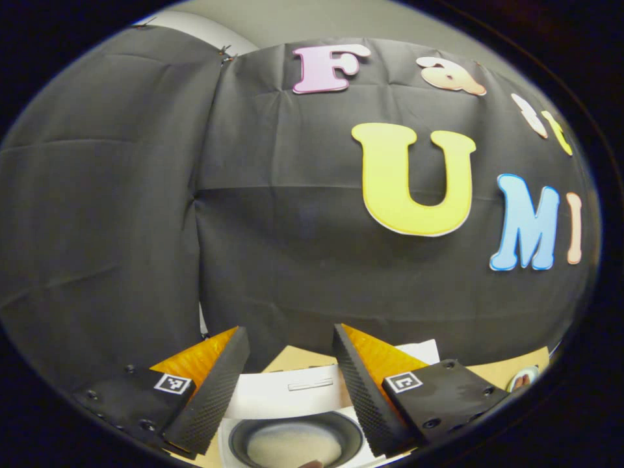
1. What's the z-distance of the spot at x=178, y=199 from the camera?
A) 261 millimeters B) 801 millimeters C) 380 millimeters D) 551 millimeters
D
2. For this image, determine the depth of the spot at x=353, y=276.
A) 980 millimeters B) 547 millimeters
B
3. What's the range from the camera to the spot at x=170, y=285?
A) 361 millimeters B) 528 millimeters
B
